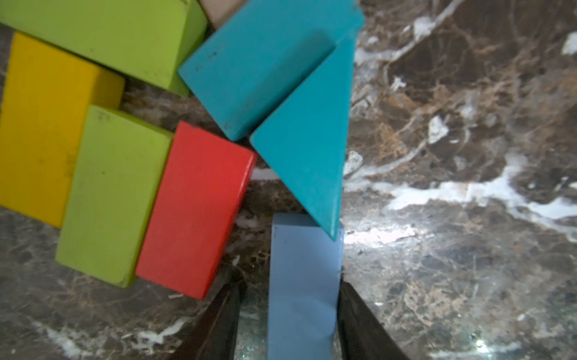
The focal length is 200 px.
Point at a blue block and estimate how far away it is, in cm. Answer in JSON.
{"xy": [261, 54], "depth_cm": 6.8}
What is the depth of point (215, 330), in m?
0.07
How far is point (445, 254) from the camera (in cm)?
9.6
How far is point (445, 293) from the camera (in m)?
0.10
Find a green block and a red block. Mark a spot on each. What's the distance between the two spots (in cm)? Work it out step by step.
Green block: at (125, 146), depth ≈ 7.2 cm
Red block: at (209, 165), depth ≈ 7.3 cm
Difference in the image plane ≈ 3.0 cm
Depth difference = 7.3 − 7.2 = 0.1 cm
Straight-line distance = √(difference in the image plane² + depth difference²) = √(3.0² + 0.1²) = 3.0 cm
